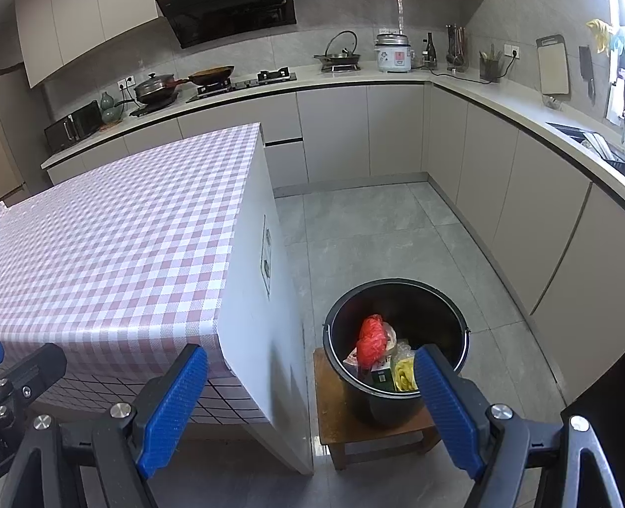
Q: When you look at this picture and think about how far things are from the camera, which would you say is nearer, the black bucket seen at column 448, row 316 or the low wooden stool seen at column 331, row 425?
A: The black bucket is closest.
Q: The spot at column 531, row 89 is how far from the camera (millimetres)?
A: I'd estimate 1300 mm.
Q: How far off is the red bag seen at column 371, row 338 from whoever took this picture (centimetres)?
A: Roughly 52.5 cm from the viewpoint.
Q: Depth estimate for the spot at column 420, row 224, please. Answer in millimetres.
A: That's 1766 mm.
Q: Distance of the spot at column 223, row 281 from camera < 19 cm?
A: no
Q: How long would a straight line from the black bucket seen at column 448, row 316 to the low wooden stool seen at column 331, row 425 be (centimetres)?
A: Looks like 34.0 cm.
